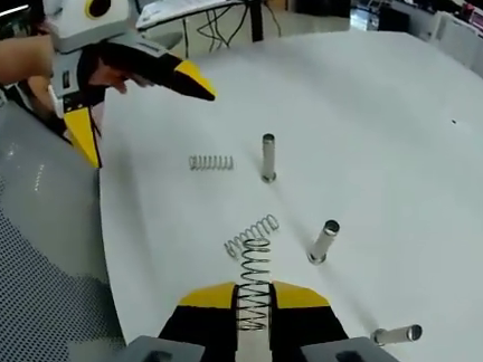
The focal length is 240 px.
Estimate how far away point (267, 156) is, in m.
0.230
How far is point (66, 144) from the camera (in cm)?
25.6
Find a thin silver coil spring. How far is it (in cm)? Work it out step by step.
Location: (270, 224)
Endpoints: (228, 252), (275, 219)
Size in the image = sqrt((275 - 228)**2 + (252 - 219)**2) = 57 px
Actual size ~ 5.4 cm
Distance = focal length * actual size / size in the image = 240 * 5.4 / 57 = 22.7 cm
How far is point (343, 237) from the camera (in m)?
0.207
